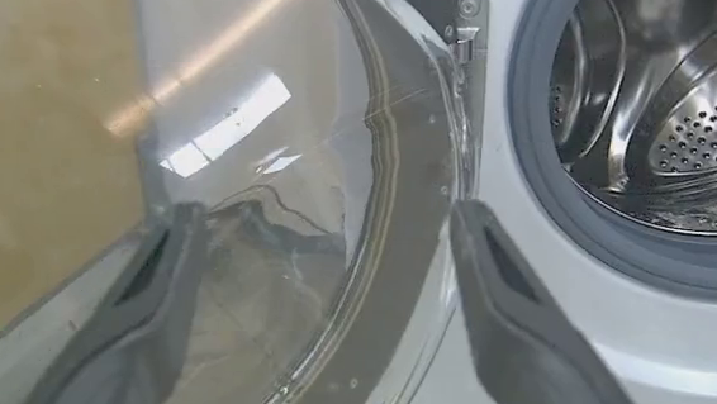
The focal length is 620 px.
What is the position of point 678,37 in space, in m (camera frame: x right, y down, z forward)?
(0.385, -0.199, 0.743)

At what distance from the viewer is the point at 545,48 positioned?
1.440 ft

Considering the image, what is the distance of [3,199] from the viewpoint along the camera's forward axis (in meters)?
0.197

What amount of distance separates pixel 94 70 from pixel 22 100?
0.082 ft

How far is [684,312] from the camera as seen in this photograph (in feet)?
1.632

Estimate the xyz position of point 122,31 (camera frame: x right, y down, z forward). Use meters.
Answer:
(-0.081, -0.059, 0.206)

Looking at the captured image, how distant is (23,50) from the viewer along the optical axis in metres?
0.194

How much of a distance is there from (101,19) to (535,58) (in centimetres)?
32.3

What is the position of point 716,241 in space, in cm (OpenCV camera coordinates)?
(28.5, 3.1, 49.7)

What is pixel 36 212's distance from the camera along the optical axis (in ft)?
0.661

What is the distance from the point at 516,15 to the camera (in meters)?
0.435

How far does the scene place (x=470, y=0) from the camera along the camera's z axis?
0.431 m

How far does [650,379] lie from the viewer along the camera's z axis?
1.681 ft

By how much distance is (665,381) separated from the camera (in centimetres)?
51.1
